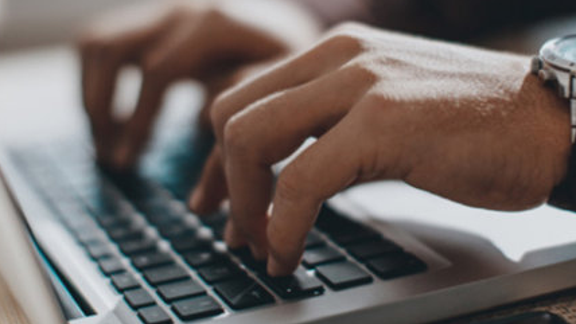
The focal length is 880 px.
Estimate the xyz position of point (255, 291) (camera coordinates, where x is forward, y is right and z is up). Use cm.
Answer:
(40, -1, -6)

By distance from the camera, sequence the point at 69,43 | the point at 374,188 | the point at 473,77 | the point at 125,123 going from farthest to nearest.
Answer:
the point at 69,43, the point at 125,123, the point at 374,188, the point at 473,77

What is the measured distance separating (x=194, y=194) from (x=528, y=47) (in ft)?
1.90

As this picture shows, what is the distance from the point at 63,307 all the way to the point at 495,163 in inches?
8.3

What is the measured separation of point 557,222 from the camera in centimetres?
45

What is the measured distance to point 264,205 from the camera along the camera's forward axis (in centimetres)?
45

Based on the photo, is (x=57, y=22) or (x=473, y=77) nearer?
(x=473, y=77)

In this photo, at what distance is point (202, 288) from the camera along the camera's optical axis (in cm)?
41

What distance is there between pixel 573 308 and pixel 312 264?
123 millimetres

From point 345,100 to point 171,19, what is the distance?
0.35 metres

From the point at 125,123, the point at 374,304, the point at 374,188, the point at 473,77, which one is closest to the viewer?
the point at 374,304

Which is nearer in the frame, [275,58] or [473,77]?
[473,77]

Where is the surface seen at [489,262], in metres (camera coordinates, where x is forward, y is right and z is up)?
(0.41, 0.09, -0.05)

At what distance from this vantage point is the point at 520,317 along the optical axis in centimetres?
38

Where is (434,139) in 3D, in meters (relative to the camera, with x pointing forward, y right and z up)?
(0.41, 0.07, 0.01)

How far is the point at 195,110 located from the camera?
78 cm

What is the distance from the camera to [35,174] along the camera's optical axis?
66 cm

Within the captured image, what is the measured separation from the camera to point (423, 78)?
44 centimetres

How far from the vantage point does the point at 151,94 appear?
690mm

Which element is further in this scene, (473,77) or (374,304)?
(473,77)

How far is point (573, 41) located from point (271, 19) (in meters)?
0.35

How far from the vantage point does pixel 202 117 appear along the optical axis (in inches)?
28.9

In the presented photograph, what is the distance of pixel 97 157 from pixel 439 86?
33cm
